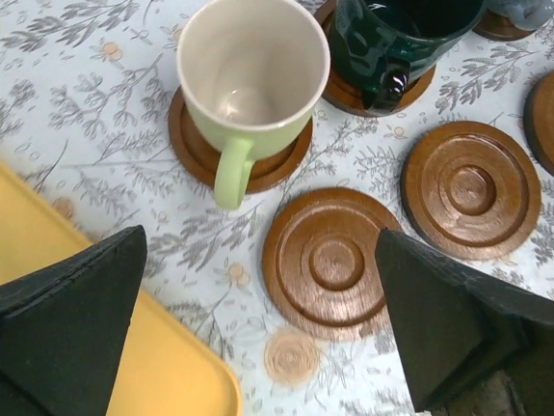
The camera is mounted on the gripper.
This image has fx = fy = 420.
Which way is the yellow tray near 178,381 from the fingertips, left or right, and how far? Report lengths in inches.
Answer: left by 2.3 in
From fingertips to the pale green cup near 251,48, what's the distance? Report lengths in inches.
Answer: 6.4 in
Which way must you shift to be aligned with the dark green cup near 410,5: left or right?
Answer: right
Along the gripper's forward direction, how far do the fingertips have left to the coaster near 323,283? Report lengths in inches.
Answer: 2.3 in
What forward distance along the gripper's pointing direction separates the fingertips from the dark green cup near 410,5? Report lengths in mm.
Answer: 236 mm
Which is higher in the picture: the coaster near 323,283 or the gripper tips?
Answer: the gripper tips
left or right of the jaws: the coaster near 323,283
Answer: right
